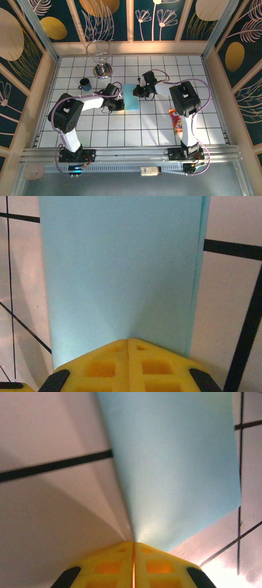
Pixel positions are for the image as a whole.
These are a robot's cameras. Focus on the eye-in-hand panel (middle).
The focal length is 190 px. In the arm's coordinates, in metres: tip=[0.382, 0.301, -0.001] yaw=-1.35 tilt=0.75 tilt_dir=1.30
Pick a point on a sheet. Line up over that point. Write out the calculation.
Sheet: pixel (119, 256)
Spot straight below the gripper: (128, 349)
Offset right in the image ~ 0.004 m
Offset up in the image ~ 0.045 m
Image right, in the arm's axes = (cos(yaw), sin(yaw)) = (cos(-1.35), sin(-1.35)) = (0.219, -0.976)
Image up, in the arm's axes = (-sin(yaw), cos(yaw)) = (0.976, 0.219)
Move = offset right * image right + offset up * image up = 0.004 * (0.219, -0.976) + 0.045 * (0.976, 0.219) = (0.045, 0.006) m
New position = tip + move = (0.382, 0.301) + (0.045, 0.006) = (0.427, 0.307) m
Distance to move = sqrt(0.045**2 + 0.006**2) = 0.045 m
Already lined up (within 0.02 m)? 0.045 >= 0.02, so no
